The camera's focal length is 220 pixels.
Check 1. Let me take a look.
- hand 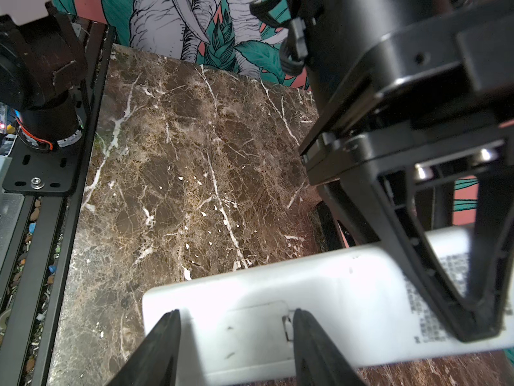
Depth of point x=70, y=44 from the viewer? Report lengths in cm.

21.6

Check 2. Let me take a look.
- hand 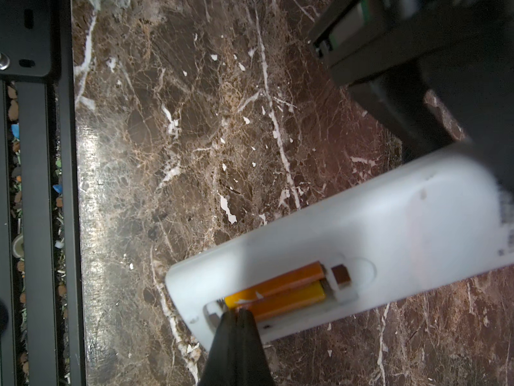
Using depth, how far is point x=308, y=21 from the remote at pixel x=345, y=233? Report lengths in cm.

28.5

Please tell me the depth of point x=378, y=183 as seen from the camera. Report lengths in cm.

8.4

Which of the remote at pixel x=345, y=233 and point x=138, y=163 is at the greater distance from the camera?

point x=138, y=163

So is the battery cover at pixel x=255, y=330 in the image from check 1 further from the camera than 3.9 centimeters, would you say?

Yes

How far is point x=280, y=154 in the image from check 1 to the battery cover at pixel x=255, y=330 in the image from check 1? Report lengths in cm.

40.2

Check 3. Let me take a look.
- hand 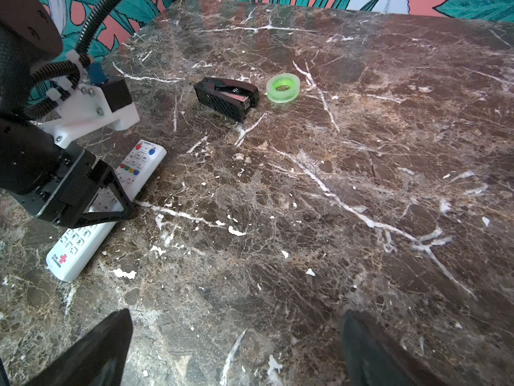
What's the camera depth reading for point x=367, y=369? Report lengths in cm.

8.0

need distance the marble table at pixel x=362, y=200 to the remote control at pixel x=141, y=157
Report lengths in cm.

27.7

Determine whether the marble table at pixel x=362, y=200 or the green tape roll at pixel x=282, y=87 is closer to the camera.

marble table

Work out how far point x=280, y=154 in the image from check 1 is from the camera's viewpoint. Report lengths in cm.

47.3

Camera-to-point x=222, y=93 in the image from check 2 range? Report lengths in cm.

23.2

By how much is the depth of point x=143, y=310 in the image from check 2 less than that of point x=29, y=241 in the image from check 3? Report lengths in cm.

7.4

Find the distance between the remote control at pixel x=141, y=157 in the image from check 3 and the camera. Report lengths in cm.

28.1

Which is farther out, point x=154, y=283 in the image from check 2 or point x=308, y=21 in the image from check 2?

point x=308, y=21 in the image from check 2

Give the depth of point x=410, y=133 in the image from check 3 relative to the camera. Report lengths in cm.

28.1

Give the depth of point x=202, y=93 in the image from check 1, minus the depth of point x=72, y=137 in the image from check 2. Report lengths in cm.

29.6

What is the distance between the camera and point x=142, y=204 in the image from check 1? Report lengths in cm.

29.6

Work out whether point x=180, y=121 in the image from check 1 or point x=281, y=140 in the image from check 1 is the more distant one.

point x=281, y=140 in the image from check 1

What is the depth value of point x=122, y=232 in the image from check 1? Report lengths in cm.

26.7

